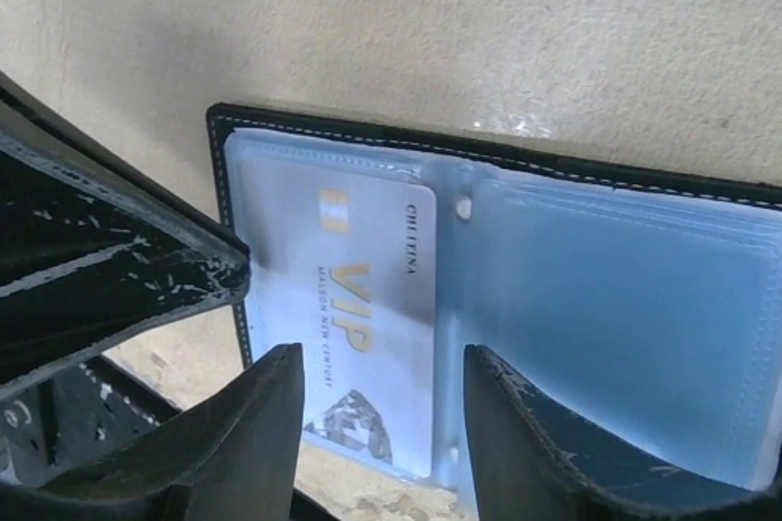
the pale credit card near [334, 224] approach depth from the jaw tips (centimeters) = 3.7
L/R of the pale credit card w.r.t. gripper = left
